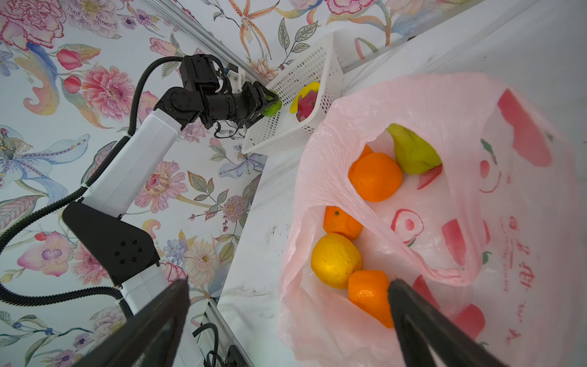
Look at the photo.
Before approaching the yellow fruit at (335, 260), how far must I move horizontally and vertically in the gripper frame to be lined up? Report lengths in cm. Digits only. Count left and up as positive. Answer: -7.2, -15.6
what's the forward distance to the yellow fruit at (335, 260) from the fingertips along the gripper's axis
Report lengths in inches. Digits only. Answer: 6.4
